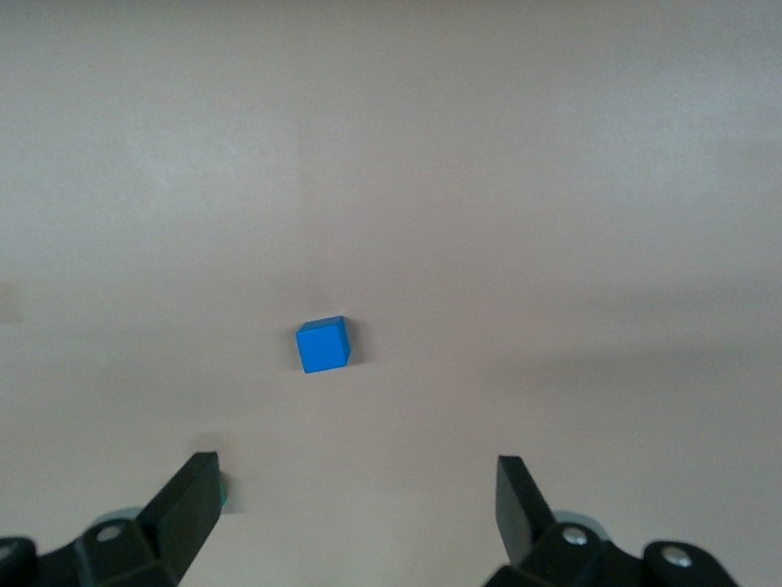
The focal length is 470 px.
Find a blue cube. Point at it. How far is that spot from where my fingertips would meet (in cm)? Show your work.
Where the fingertips would meet: pixel (362, 467), depth ≈ 16.4 cm
Blue cube: pixel (323, 343), depth ≈ 52.6 cm
Forward = object depth − fingertip depth = 52.6 − 16.4 = 36.2 cm
Right of the fingertips ≈ -6.8 cm
Down from the fingertips ≈ -0.7 cm
Distance = √(forward² + right² + down²) = √(36.2² + (-6.8)² + (-0.7)²) = 36.8 cm
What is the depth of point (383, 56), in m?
0.51
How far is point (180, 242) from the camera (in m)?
0.57
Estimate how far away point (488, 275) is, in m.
0.55
